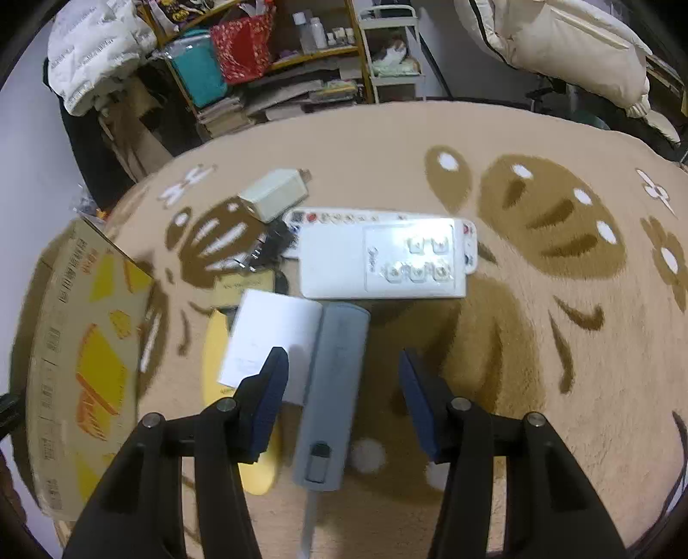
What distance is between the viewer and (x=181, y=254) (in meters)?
0.232

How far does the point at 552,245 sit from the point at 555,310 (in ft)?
0.184

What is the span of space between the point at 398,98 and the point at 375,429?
1165 millimetres

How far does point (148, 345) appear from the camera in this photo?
0.192 metres

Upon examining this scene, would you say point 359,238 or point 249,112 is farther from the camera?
point 249,112

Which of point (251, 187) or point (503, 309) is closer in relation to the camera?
point (503, 309)

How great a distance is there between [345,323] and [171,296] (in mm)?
174

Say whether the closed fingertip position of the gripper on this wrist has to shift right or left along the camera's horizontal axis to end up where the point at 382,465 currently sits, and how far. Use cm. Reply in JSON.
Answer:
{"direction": "right", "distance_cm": 2.1}

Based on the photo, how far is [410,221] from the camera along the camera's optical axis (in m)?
0.157

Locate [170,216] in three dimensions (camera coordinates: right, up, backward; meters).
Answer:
(-0.215, 0.085, -0.271)

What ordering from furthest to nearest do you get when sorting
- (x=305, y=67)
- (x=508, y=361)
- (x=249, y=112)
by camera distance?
(x=249, y=112) → (x=305, y=67) → (x=508, y=361)

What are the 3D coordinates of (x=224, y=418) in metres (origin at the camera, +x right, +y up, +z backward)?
(-0.035, -0.040, -0.066)

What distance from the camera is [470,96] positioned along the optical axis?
93.9 cm

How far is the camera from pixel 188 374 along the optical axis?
6.78 inches

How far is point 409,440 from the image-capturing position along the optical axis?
0.128 metres

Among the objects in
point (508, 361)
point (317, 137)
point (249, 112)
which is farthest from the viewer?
point (249, 112)

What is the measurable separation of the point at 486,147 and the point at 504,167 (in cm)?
4.0

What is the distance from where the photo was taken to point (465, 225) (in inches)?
6.82

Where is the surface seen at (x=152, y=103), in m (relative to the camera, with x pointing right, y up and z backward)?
(-0.770, 0.731, -0.667)

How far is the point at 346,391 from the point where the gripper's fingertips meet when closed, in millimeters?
19

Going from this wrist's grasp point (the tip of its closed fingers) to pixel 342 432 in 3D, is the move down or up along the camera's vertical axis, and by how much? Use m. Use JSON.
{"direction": "down", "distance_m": 0.039}

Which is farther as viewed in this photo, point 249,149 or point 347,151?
point 249,149

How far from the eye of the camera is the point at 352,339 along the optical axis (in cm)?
14.5

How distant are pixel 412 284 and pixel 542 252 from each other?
0.111 metres

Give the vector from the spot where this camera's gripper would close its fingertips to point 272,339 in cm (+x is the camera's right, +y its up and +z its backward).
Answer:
(-4.1, 0.6, -1.5)

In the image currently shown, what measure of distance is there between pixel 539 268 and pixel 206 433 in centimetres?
21.2

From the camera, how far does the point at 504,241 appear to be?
0.171 metres
